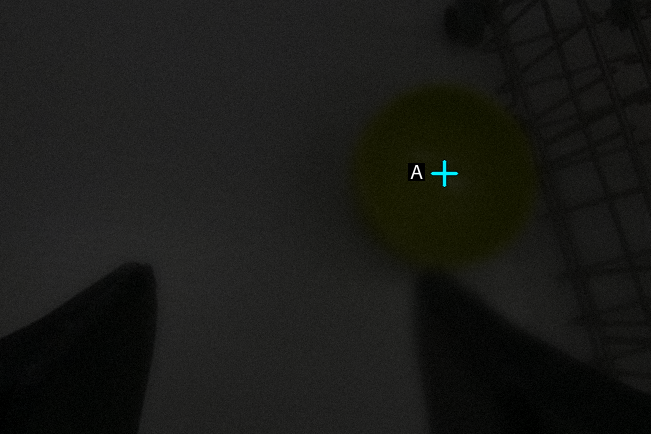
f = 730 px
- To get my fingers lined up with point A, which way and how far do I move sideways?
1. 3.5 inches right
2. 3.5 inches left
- 1. 3.5 inches right
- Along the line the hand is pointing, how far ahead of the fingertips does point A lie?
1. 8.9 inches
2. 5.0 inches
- 1. 8.9 inches
